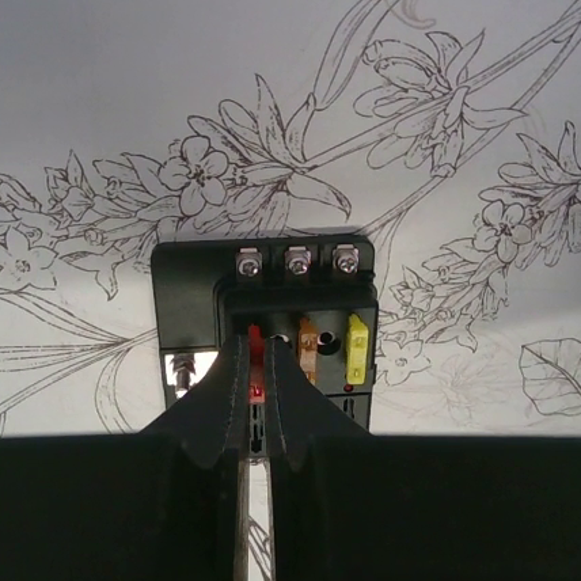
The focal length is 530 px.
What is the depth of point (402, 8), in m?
0.15
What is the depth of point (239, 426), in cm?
8.5
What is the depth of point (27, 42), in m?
0.14
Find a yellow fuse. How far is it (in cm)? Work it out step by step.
Position in the image: (360, 335)
Endpoints: (357, 316), (357, 383)
Size in pixels = 383 - 316 = 67 px
Physical size ~ 2.2 cm
Distance from the camera = focal length * physical size / size in pixels = 530 * 2.2 / 67 = 17.4 cm
